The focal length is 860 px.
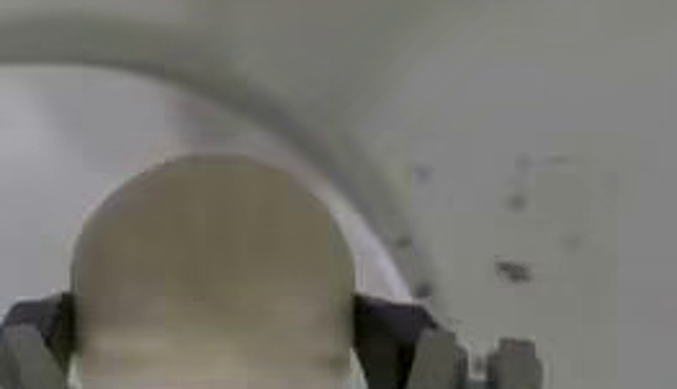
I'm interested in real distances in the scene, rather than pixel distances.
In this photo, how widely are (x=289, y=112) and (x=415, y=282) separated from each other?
0.09 meters

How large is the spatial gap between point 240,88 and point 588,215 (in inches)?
6.34

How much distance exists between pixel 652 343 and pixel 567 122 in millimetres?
102

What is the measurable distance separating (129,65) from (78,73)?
1.43 inches

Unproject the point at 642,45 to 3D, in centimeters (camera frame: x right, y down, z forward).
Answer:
(13.1, -6.7, 40.4)

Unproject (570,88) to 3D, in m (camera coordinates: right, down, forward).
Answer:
(0.098, -0.047, 0.394)

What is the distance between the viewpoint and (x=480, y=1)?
0.38 m

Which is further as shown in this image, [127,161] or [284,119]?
[284,119]

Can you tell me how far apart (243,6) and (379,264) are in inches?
4.63

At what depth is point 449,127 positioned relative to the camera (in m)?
0.38

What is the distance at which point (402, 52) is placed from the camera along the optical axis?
0.37 meters

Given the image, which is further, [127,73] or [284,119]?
[284,119]

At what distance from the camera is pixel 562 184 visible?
39.3cm

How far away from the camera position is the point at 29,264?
31.9cm

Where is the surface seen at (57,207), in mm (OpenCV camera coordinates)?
(-108, 5, 318)

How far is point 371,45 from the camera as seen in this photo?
36.7 centimetres

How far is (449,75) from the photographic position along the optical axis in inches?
14.84

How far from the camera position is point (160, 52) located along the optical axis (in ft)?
1.11

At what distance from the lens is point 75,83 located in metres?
0.30

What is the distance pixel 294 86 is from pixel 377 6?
0.164ft
